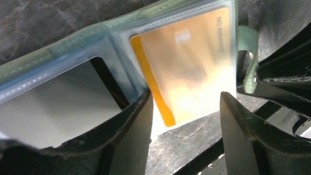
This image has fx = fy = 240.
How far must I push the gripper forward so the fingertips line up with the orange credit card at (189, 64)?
1.0 cm
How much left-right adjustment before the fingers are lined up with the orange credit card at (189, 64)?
right: 0.2 cm
